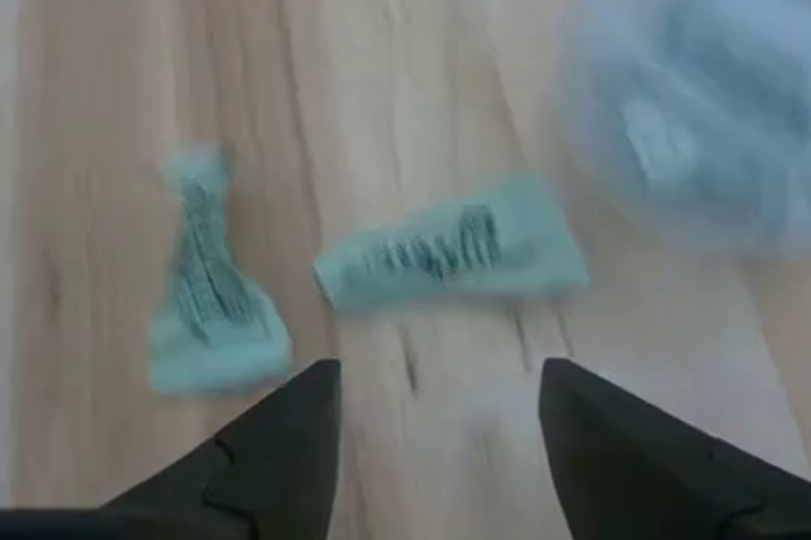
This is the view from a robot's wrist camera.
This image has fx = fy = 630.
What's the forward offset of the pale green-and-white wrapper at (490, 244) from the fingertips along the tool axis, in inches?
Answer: Around 1.7in
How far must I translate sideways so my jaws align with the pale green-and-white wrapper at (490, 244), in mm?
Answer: Right by 14mm
